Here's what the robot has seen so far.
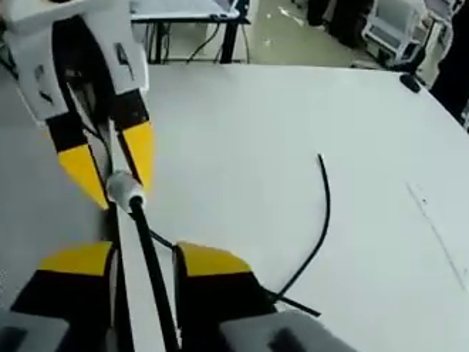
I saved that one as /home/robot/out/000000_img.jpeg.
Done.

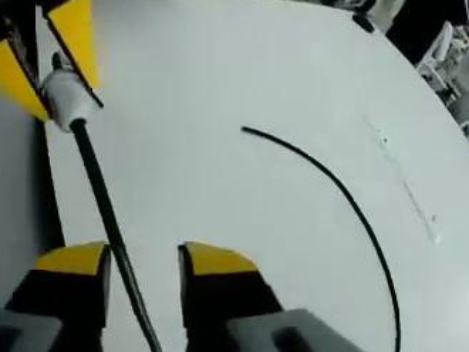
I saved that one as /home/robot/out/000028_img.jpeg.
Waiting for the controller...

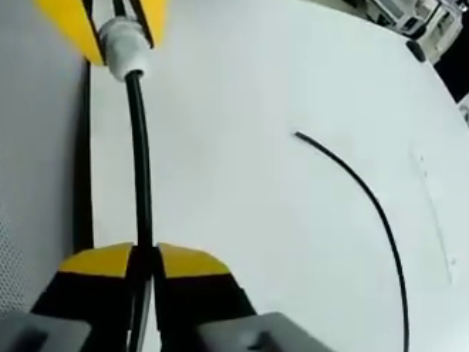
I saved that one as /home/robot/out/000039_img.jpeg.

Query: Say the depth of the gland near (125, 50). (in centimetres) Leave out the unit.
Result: 11.4
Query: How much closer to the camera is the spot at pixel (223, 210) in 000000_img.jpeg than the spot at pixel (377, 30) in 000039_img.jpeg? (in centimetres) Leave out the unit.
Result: 39.2
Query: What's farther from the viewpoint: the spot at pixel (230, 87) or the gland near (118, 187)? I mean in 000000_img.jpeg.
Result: spot at pixel (230, 87)
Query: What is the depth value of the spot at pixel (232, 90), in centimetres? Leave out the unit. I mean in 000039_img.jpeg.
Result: 40.0
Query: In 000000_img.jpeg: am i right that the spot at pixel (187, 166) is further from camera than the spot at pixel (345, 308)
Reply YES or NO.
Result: YES.
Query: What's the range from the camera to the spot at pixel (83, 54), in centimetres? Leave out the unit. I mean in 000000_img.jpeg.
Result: 17.2
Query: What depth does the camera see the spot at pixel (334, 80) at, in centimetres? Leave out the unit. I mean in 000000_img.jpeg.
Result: 82.8
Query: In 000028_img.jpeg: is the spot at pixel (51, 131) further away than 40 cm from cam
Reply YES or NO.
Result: NO.
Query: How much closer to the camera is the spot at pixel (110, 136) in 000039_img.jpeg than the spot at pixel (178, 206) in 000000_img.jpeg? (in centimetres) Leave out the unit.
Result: 12.7
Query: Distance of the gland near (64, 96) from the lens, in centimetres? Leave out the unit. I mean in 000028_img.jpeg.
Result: 11.8
